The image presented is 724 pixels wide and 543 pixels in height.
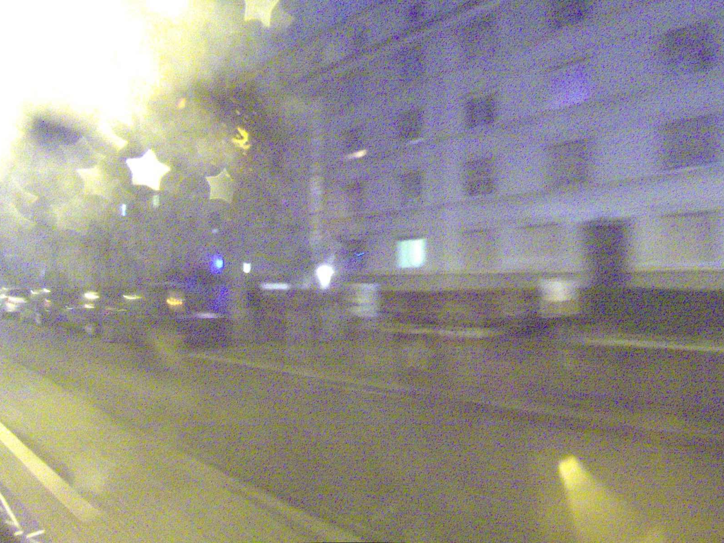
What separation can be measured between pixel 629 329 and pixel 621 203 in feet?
26.4

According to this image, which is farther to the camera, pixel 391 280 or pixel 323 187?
pixel 323 187

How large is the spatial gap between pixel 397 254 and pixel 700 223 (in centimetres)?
1210

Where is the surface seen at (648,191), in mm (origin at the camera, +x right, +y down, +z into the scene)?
(9725, -2647, 15441)

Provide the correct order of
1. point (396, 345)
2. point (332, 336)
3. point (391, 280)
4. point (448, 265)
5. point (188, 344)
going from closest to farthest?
point (188, 344) → point (396, 345) → point (332, 336) → point (448, 265) → point (391, 280)

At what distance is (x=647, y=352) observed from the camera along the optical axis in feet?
30.2

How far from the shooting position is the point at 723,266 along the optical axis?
14.2 m

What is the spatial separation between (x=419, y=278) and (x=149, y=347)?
13.6m

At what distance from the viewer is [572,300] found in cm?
1658

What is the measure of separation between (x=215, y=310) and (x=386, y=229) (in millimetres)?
13480

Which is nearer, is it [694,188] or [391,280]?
[694,188]

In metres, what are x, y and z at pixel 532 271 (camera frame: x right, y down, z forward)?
(6.82, 0.01, 18.16)

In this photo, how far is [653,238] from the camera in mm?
15342

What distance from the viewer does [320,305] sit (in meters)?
15.4

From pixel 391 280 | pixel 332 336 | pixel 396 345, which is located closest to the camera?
pixel 396 345

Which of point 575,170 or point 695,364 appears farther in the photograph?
point 575,170

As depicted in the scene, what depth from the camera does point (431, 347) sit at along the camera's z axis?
10771 millimetres

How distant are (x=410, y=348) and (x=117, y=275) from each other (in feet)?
143

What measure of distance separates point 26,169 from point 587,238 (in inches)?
2041

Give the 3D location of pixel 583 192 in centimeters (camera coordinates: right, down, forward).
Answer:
(816, -282, 1678)

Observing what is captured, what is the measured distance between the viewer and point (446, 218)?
20597 mm

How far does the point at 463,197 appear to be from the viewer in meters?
20.3

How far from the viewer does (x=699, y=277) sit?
14452 millimetres
